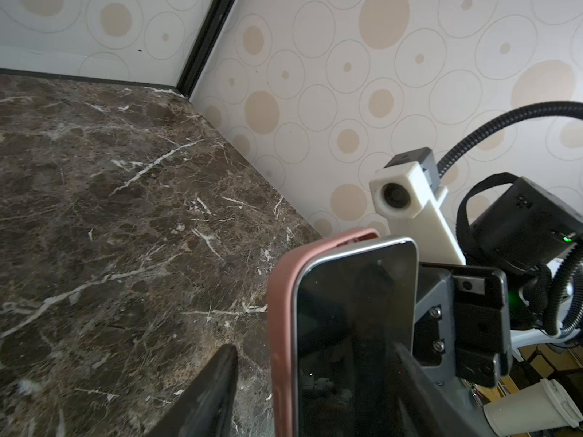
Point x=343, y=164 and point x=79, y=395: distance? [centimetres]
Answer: 60.7 centimetres.
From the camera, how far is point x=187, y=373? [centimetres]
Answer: 28.7 centimetres.
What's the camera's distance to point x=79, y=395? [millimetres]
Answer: 229 millimetres.
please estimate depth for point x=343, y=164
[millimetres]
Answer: 656 millimetres.
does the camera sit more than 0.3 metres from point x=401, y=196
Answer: No.
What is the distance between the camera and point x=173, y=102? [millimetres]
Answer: 615 millimetres.
